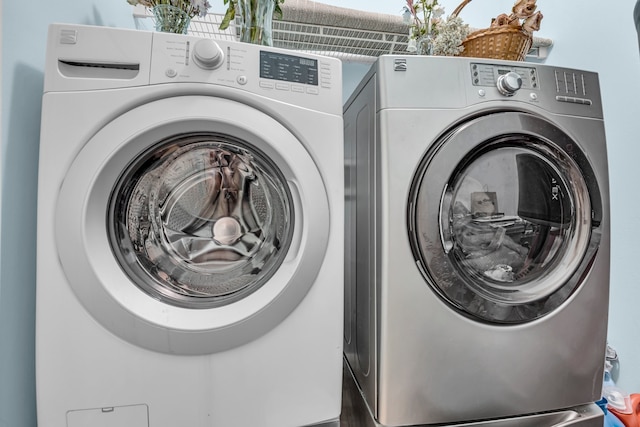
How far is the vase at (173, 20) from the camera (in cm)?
87.6
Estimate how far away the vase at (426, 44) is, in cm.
103.8
